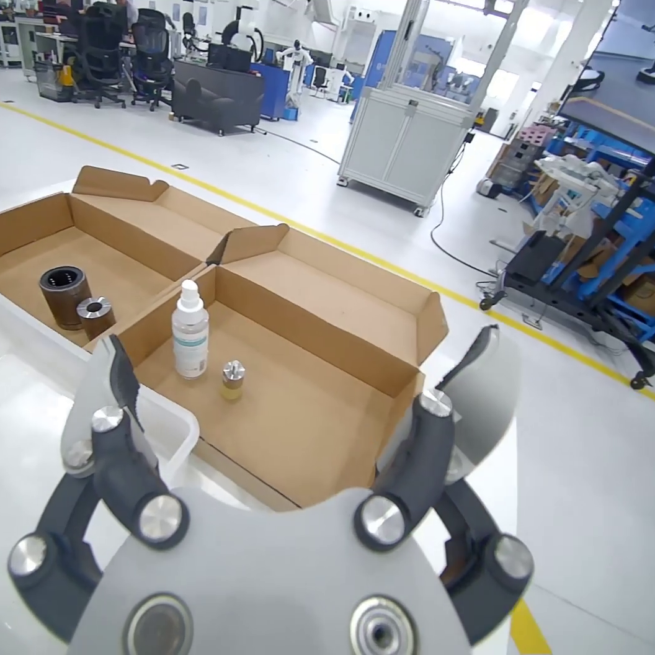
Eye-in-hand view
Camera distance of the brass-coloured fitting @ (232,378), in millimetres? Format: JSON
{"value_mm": 338}
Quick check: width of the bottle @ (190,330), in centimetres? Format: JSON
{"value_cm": 3.8}
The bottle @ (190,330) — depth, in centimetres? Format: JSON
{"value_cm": 31.8}
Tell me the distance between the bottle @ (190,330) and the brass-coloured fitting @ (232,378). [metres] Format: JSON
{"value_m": 0.071}
